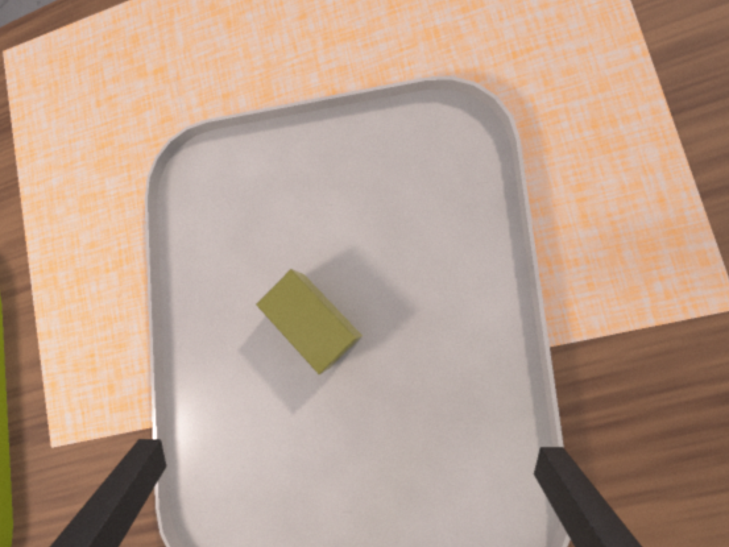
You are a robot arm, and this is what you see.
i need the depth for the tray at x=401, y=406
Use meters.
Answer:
0.195
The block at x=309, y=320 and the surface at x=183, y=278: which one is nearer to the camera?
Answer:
block at x=309, y=320
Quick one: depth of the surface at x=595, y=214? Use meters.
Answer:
0.200
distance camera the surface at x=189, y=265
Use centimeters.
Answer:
22.0
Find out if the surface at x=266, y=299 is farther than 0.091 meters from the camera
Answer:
yes
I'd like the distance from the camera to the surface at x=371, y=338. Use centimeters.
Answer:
20.2
